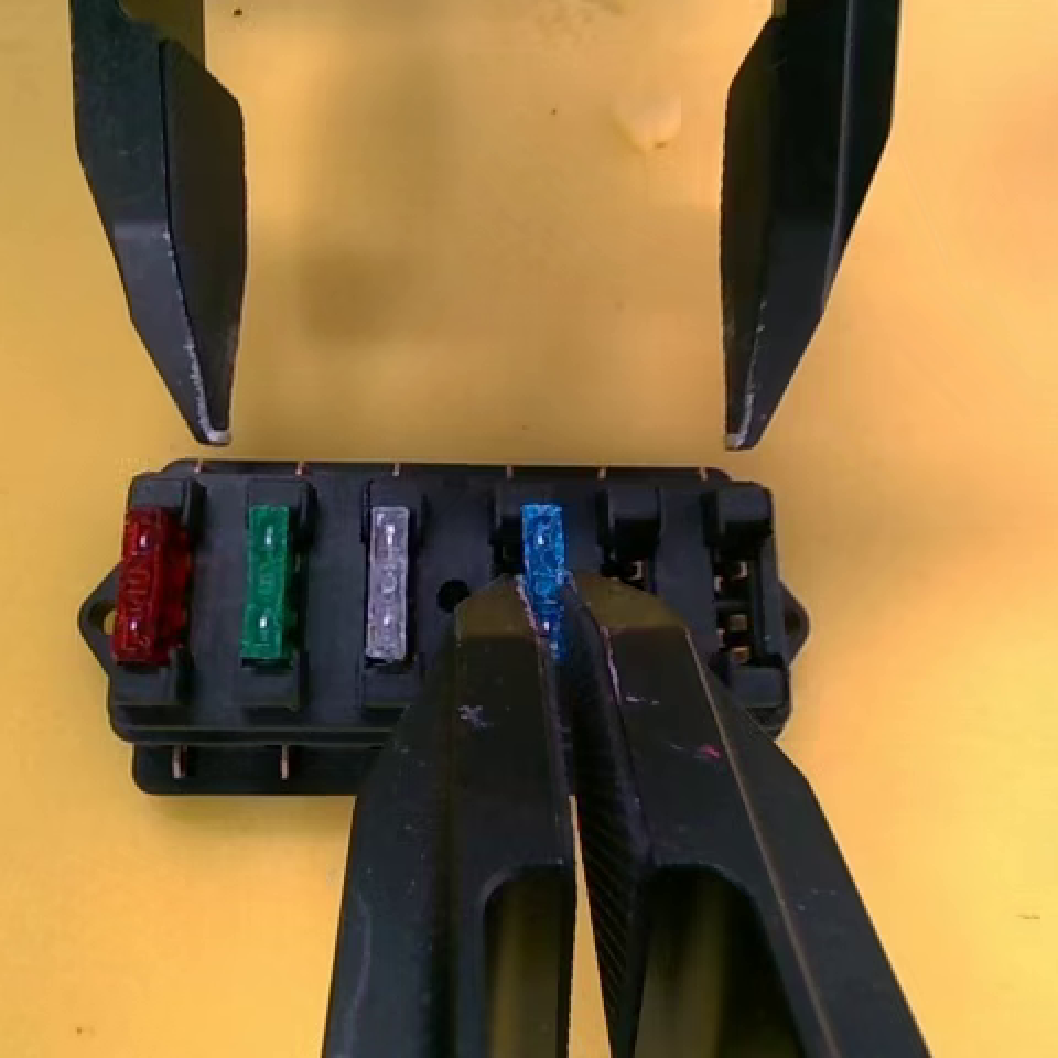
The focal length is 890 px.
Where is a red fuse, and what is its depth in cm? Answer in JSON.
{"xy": [150, 611], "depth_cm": 11.6}
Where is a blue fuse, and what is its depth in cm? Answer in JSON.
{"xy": [543, 530], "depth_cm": 11.7}
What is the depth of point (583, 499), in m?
0.13
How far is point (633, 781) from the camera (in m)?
0.06
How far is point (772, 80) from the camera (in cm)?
10.9
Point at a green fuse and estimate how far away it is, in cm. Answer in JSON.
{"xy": [270, 523], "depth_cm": 12.1}
